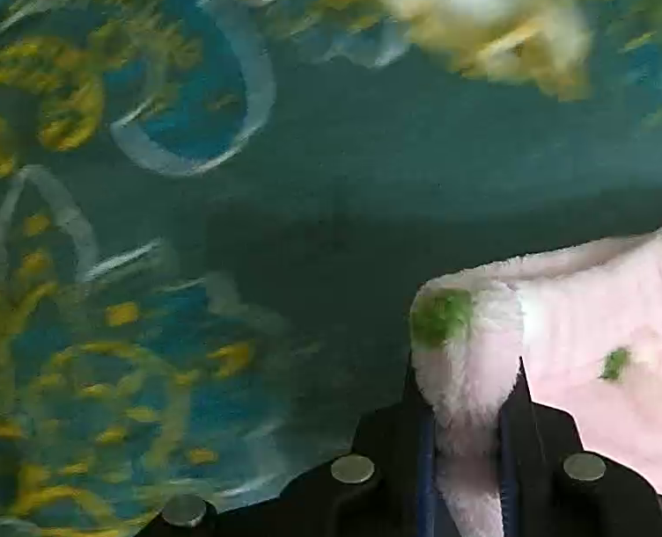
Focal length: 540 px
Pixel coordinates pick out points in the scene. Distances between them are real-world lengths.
What is the Euclidean distance between the point at (437, 70) and the point at (67, 381)?
=> 17.2 centimetres
What is the Euclidean distance between the point at (102, 228) and the point at (333, 94)?
=> 9.1 centimetres
What is the Euclidean distance between the point at (157, 206) and the point at (400, 69)?
=> 10.0 centimetres
Does the point at (437, 70) or the point at (102, 228) sit farther from the camera?
=> The point at (437, 70)
What depth would a depth sensor at the camera report for the point at (400, 69)?
=> 18.9 centimetres
